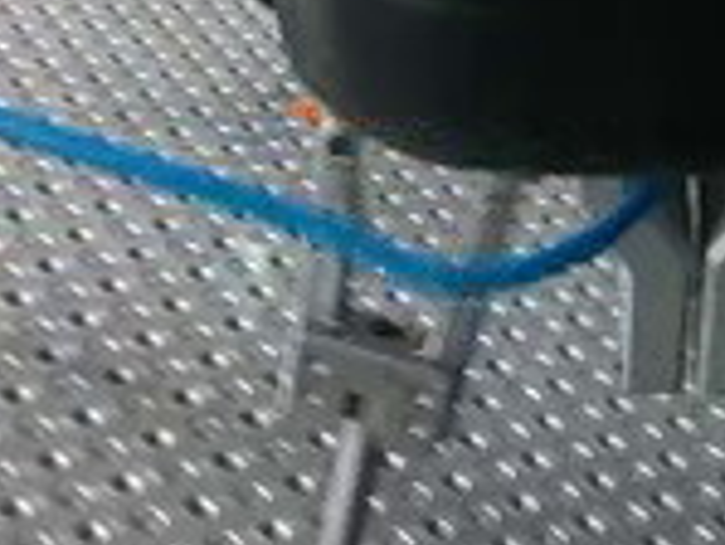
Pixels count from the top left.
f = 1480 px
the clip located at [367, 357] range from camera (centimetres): 25.7
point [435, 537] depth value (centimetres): 40.0
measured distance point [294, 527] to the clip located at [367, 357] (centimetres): 14.9
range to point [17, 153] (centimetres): 52.8
